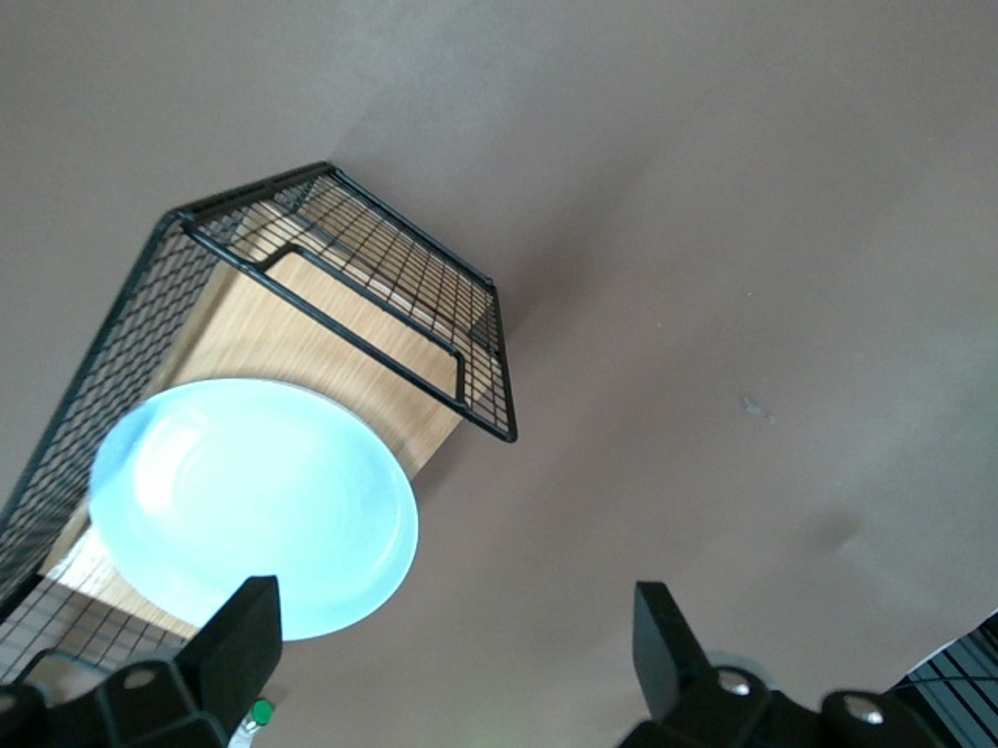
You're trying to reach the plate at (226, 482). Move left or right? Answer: left
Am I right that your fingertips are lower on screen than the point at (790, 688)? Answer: no
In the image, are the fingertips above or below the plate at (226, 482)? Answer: below
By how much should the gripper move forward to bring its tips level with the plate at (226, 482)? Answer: approx. 18.9 cm
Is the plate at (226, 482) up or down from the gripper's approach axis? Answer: down
